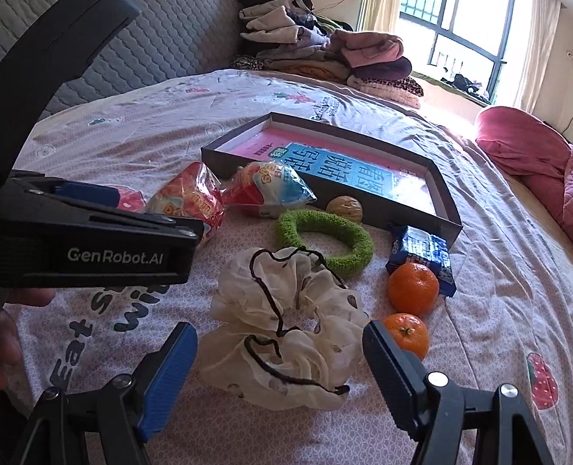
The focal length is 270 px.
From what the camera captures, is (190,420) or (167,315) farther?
(167,315)

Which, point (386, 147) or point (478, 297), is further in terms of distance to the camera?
point (386, 147)

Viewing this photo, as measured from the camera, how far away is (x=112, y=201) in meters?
0.174

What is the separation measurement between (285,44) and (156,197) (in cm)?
133.4

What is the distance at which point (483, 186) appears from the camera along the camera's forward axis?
467 millimetres

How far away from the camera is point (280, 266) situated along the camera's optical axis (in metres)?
0.157

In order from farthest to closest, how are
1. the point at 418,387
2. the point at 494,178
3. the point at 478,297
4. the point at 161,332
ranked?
the point at 494,178, the point at 478,297, the point at 161,332, the point at 418,387

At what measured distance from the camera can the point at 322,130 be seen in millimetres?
447

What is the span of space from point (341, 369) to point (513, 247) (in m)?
0.366

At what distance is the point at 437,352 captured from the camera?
0.160 metres

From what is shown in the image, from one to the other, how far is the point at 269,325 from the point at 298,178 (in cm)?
14.3

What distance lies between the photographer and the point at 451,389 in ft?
0.201

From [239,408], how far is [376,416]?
7.7 centimetres

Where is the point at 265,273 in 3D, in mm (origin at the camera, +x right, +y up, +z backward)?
(-12, -22, -147)

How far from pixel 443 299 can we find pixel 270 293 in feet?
0.514

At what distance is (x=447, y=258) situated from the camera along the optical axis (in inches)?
8.26

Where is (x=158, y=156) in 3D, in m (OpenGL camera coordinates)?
(-0.169, 0.104, -0.324)

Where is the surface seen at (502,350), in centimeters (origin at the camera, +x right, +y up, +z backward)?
(18.3, -9.4, -15.7)

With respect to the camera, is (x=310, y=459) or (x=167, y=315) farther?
(x=167, y=315)

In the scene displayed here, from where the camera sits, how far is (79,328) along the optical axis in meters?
0.132

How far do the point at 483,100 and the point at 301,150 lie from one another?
3088mm

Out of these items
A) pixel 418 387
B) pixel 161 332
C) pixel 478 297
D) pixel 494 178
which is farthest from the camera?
pixel 494 178

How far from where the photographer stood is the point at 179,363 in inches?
3.41
